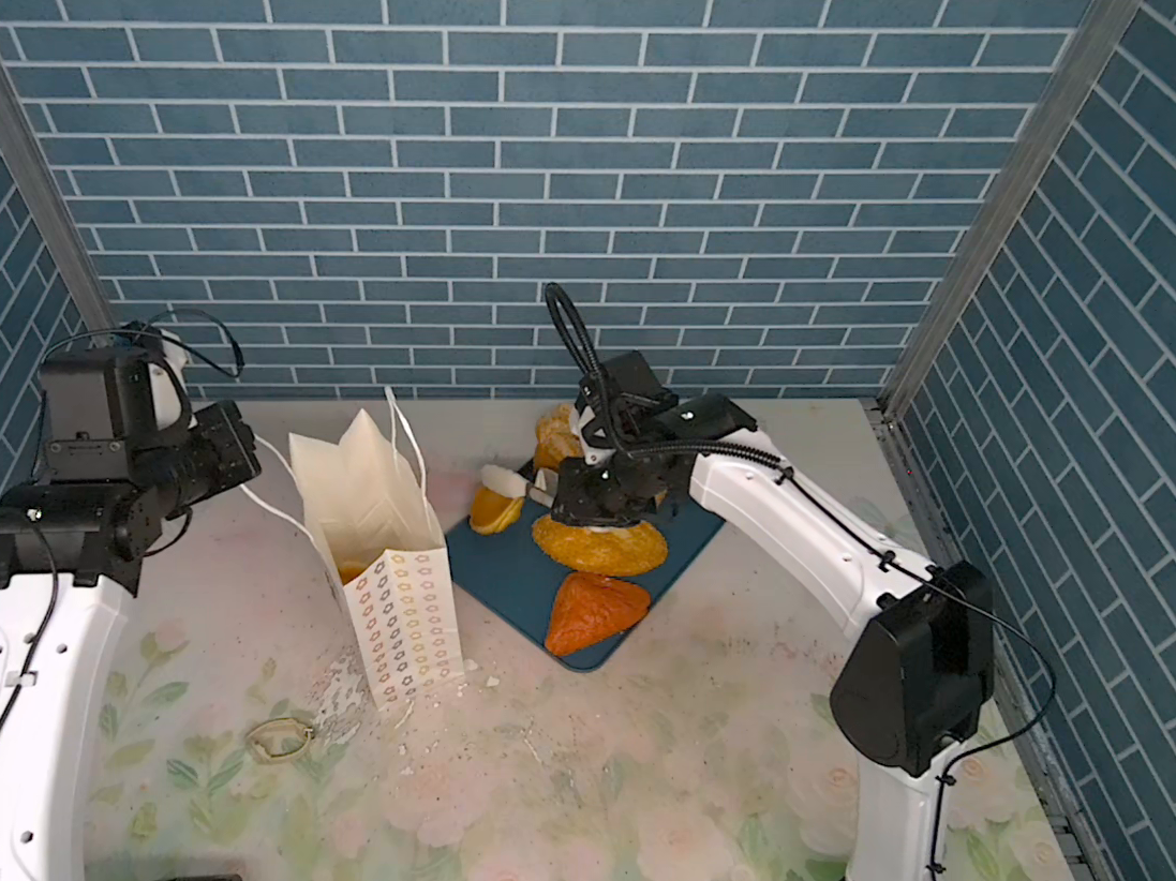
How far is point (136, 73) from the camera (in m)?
0.901
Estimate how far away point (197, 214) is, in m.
1.038
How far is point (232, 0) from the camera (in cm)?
83.9
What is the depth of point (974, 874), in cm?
81.2
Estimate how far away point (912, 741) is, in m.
0.519
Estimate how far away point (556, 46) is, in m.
0.874
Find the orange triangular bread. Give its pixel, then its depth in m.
(586, 610), 0.955 m
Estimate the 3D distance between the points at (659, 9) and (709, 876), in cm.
90.8
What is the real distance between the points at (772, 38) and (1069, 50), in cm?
33.2
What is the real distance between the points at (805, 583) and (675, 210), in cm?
61.5
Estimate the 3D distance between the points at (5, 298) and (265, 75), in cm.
41.1
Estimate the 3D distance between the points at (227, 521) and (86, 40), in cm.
59.6
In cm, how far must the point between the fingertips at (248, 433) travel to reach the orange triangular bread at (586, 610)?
45.7
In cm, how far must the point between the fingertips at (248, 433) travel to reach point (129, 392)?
20.6
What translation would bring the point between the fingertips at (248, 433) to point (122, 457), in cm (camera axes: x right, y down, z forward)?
-1.3, 2.6, -22.0
